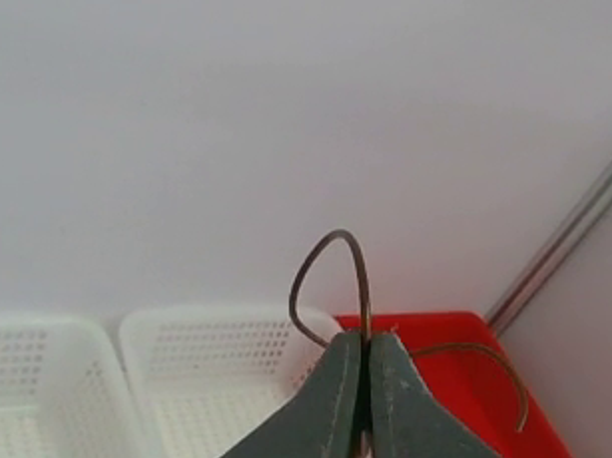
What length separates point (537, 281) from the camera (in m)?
1.09

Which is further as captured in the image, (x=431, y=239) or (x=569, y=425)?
(x=569, y=425)

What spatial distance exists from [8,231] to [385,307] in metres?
0.51

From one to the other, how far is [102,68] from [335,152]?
24.7cm

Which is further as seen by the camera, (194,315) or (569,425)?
(569,425)

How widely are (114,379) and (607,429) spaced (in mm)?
642

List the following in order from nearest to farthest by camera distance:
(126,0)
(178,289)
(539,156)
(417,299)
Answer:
(126,0), (178,289), (539,156), (417,299)

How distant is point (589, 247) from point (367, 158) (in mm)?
419

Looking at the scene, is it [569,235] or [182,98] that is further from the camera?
[569,235]

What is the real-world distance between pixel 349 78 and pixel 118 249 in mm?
265

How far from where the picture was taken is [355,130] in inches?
29.57

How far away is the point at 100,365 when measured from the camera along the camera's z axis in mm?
755

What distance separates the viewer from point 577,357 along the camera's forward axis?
1.04 meters

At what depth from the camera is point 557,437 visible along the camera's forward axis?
3.228 ft

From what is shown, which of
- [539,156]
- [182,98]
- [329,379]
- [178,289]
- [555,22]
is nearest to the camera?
[329,379]

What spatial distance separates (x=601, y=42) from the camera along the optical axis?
798mm

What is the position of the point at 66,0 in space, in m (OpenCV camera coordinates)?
(-0.160, -0.154, 0.548)

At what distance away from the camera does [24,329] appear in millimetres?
749

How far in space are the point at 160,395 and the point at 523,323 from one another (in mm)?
546

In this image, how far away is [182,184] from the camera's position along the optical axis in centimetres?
71.4

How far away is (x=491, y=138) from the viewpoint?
0.84 m

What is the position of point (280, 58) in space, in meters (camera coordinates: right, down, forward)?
(-0.020, -0.140, 0.654)

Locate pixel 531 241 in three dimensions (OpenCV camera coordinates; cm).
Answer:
(30.7, 1.8, 104.4)
